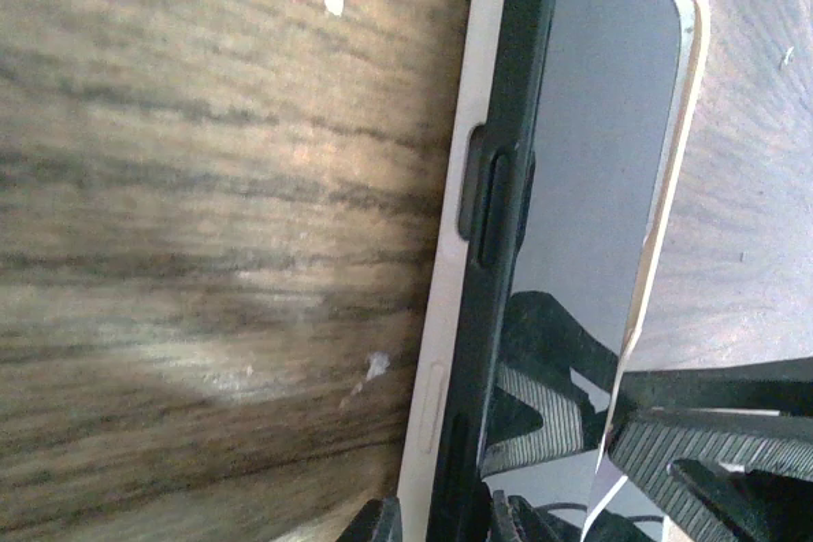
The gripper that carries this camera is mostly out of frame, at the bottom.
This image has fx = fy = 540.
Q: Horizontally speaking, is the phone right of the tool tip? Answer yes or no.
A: yes
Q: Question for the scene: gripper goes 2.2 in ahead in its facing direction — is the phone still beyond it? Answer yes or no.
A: no
